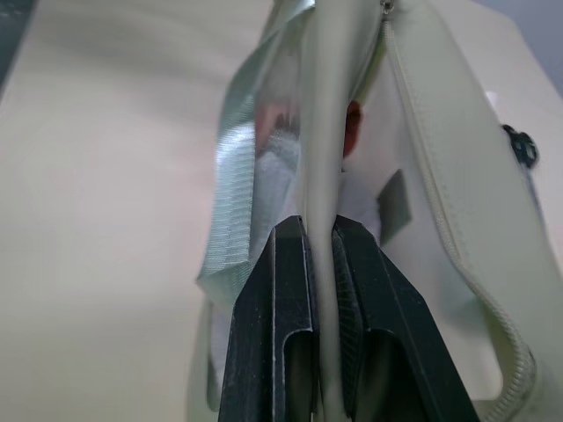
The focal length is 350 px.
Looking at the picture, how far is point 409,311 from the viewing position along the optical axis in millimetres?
60

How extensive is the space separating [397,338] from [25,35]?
36.0 cm

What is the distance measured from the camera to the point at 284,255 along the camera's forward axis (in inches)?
2.78

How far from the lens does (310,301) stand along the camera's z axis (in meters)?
0.063

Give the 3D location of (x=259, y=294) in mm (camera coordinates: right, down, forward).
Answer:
(-3, 16, 65)

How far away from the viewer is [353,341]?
0.200 feet

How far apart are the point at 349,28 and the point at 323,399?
0.088 metres

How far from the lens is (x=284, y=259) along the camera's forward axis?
0.070 metres

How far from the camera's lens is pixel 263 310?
0.062 m

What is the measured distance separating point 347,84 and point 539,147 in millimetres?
531

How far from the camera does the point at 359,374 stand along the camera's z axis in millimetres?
61

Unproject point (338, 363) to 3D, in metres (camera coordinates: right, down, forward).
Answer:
(0.012, 0.029, 0.066)

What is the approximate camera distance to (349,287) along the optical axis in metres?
0.064

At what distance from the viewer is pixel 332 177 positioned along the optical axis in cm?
8.2

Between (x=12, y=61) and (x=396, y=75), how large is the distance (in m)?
0.299

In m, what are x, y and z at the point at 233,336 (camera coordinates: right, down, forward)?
(-0.007, 0.021, 0.059)

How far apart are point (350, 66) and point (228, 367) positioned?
0.249 ft

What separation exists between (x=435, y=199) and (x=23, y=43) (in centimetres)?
33.7
